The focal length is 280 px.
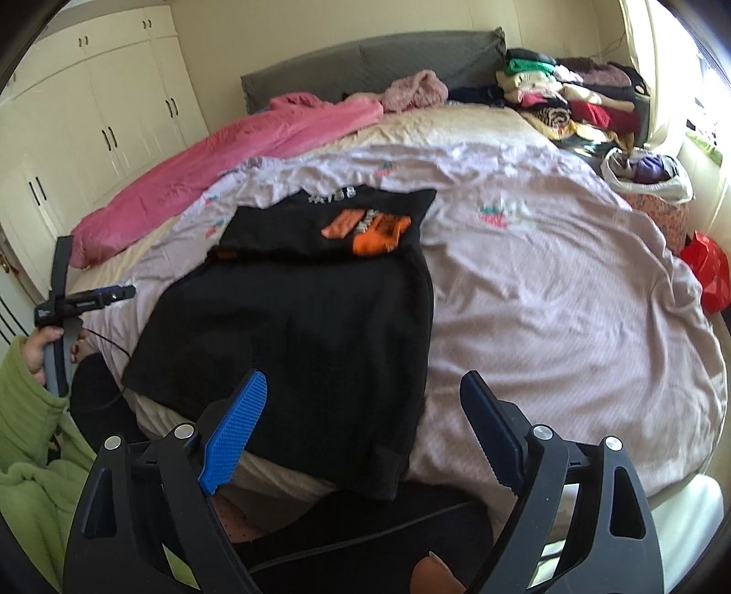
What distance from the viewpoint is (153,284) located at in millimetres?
447

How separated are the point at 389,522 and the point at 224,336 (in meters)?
0.258

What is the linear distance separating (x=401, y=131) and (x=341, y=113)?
330mm

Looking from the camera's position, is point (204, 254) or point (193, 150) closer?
point (204, 254)

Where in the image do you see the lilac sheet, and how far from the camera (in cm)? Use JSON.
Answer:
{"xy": [548, 283], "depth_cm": 26.7}

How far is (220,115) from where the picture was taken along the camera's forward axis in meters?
2.169

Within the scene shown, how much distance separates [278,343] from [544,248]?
0.335m

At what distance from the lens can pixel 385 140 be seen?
0.861 meters

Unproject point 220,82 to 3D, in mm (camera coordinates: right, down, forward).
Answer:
(-1423, -2170, 1878)

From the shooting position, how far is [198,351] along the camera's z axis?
290mm

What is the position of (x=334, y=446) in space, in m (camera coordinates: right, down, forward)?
(-0.024, 0.120, 0.208)

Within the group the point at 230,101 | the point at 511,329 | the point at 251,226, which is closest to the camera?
the point at 511,329

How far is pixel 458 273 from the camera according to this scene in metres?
0.284

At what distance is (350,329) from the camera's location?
0.263 m

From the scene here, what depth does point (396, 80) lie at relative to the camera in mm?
1573

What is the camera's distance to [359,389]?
8.83 inches

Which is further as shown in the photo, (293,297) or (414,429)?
(293,297)

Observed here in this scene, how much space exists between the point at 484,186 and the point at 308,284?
34.5 centimetres
